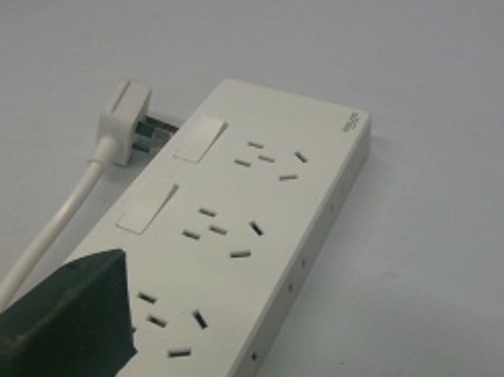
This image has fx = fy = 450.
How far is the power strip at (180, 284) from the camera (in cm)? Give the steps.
Physical span ≈ 8.7 cm
Endpoints: (87, 237), (274, 332)
Span in pixels = sqrt((274 - 87)^2 + (332 - 237)^2) = 210 px
Depth = focal length * physical span / span in pixels = 450 * 8.7 / 210 = 18.6 cm
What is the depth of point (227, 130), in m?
0.22
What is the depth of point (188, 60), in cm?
29.9
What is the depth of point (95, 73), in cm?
30.0
